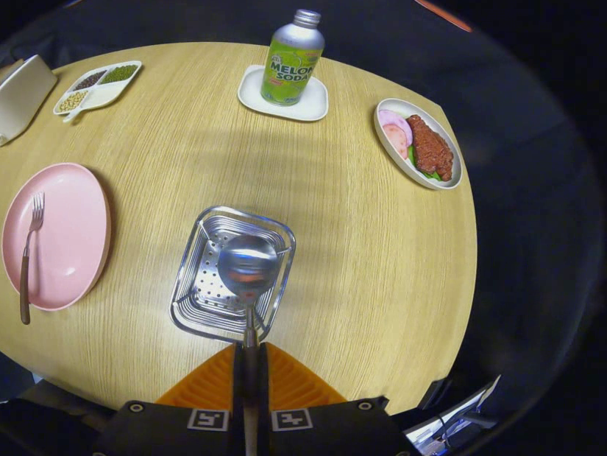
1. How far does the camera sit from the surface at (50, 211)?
7.3 in
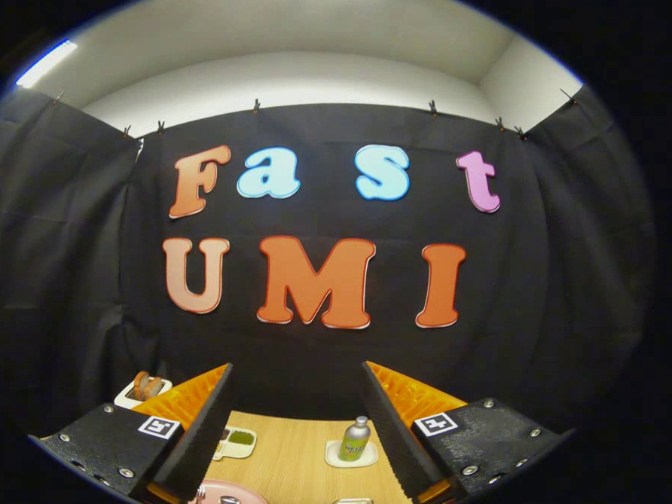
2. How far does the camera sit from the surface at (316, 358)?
28.3 in
